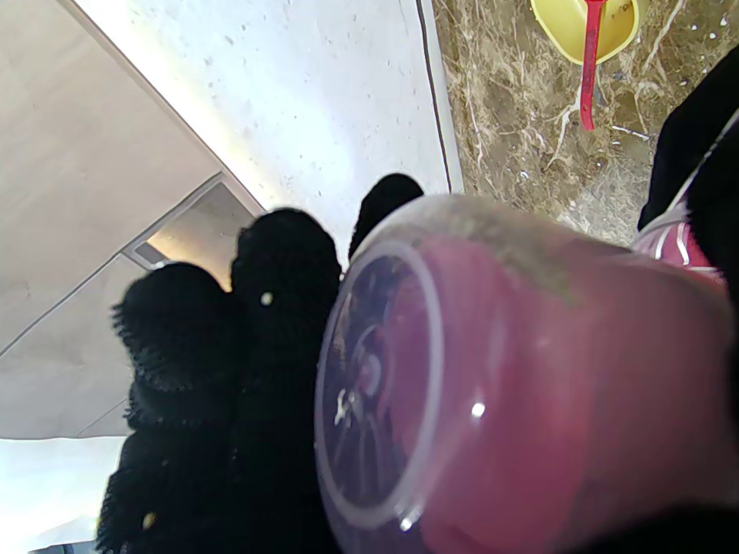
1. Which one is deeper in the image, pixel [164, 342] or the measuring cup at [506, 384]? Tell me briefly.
pixel [164, 342]
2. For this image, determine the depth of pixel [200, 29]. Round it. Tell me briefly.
0.37 m from the camera.
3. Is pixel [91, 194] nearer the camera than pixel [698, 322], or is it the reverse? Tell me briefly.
That's pixel [698, 322].
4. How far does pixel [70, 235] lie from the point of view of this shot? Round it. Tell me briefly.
Around 0.43 m.
